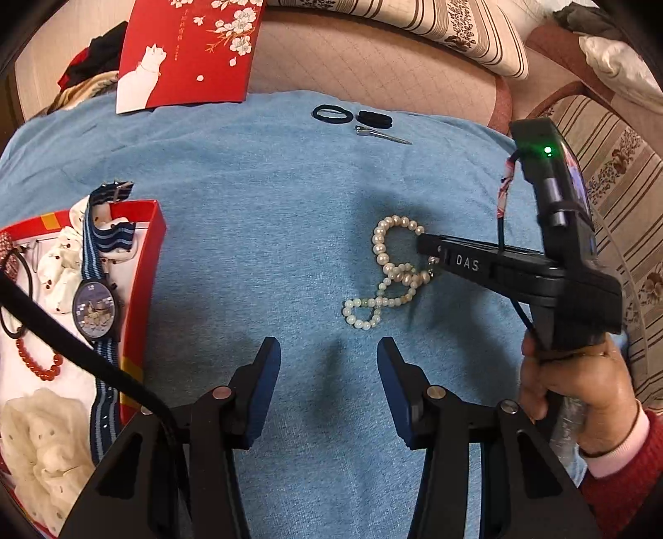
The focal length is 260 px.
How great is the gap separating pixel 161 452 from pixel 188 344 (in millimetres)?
95

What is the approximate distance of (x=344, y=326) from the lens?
0.16 m

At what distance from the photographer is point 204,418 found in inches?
2.42

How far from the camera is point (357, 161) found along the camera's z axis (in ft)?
0.83

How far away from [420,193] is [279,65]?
35.5cm

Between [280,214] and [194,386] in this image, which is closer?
[194,386]

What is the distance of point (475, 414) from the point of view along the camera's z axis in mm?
61

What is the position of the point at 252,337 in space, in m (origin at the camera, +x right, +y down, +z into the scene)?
(-0.047, 0.036, 0.146)

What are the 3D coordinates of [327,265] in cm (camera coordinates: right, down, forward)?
(-0.2, -0.9, 18.2)

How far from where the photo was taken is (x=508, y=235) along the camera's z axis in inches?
10.03

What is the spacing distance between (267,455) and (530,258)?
17.2 cm

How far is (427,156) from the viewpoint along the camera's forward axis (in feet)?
1.00

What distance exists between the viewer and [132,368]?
0.332 ft

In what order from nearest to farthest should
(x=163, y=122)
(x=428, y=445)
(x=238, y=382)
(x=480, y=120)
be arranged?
(x=428, y=445)
(x=238, y=382)
(x=163, y=122)
(x=480, y=120)

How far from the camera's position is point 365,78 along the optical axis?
371 millimetres

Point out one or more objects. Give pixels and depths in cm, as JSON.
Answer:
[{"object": "red box", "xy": [153, 265], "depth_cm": 14.5}]

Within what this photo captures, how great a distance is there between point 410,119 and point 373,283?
14.26 inches

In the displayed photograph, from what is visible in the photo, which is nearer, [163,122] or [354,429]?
[354,429]
